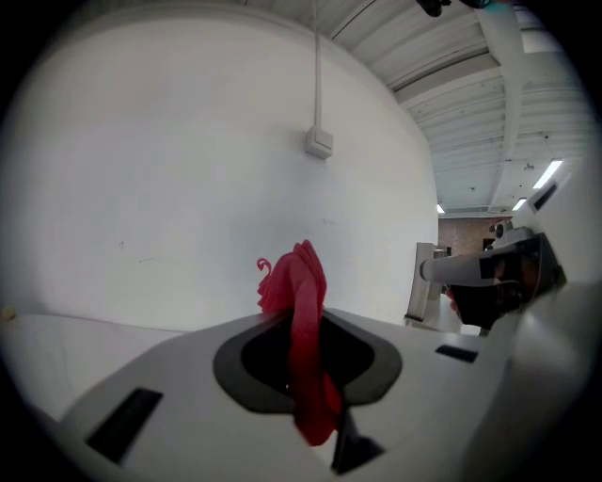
Q: Compute the depth difference, the spot at pixel [171, 224] minus the red cloth near [299, 281].
A: 9.3 in B: 6.0 in
A: B: 6.0 in
Q: please estimate depth for the spot at pixel [190, 281]
A: 6.2 in B: 11.0 in
A: B: 11.0 in
Q: Quick sanity check: the spot at pixel [408, 263] more than 20 in out from the camera?
A: No B: Yes
A: B: Yes
Q: What distance is the spot at pixel [347, 113] from the camera at?
A: 20.0 in B: 11.9 in
A: A: 20.0 in
Q: Estimate the real-world distance between the spot at pixel [408, 263] and the red cloth near [299, 281].
A: 41.2 in B: 25.6 in C: 66.2 in
A: A: 41.2 in
Q: what's the real distance the spot at pixel [171, 224] to the spot at pixel [254, 249]
A: 8.2 in B: 4.4 in
A: A: 8.2 in
Q: What's the 3D distance the spot at pixel [190, 281] to the spot at pixel [347, 113]?
A: 34.2 in B: 136.1 in C: 271.7 in D: 68.2 in
A: A: 34.2 in
Q: Camera distance of the spot at pixel [254, 249]?
A: 42.2 in B: 73.2 in C: 14.0 in D: 24.3 in
A: C: 14.0 in
